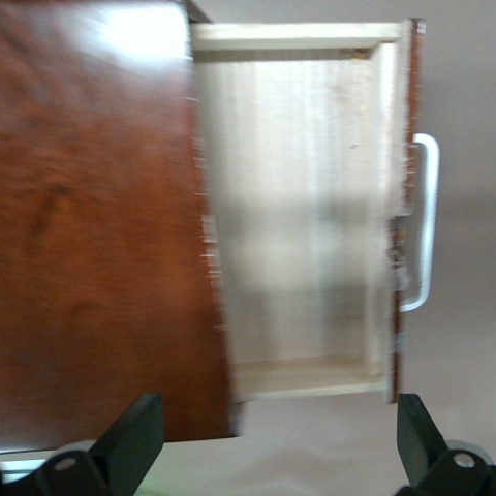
Exercise: find the lateral displacement from the fingertips to the handle at 428,175. [mm]
=> 158 mm to the right
Based on the wrist camera, what up or down move of the end effector aligns it with the handle at 428,175, in mm?
=> 128 mm up
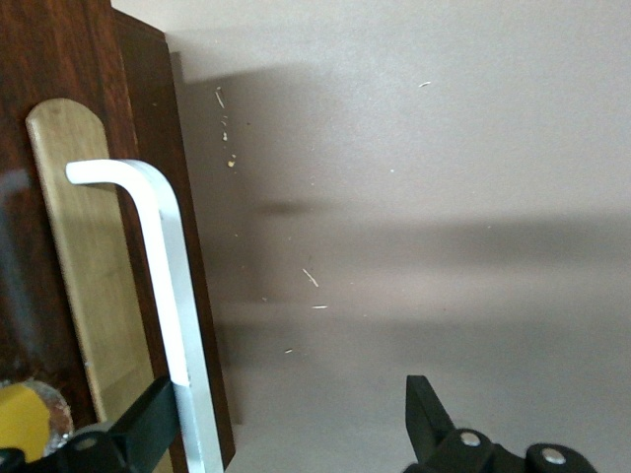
Exercise: find the lateral displacement from the fingertips to the yellow block at 25,431. [mm]
=> 87 mm to the left
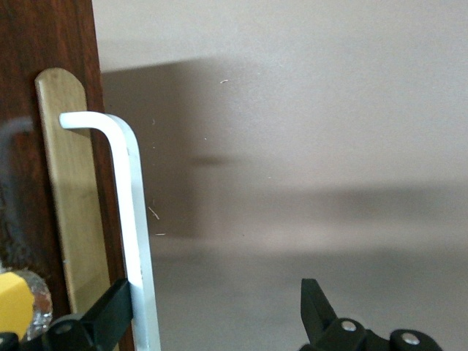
Exercise: find the lateral displacement from the fingertips to the yellow block at 17,299. [mm]
=> 86 mm to the left
